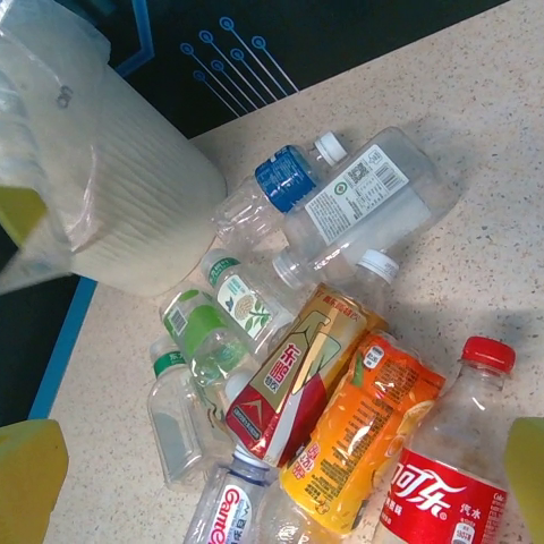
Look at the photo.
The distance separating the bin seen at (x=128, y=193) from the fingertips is 43.1cm.
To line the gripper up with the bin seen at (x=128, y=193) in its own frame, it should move 16.2cm to the left and 5.7cm down.
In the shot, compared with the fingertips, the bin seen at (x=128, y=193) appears higher.
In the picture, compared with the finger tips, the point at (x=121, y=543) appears lower.
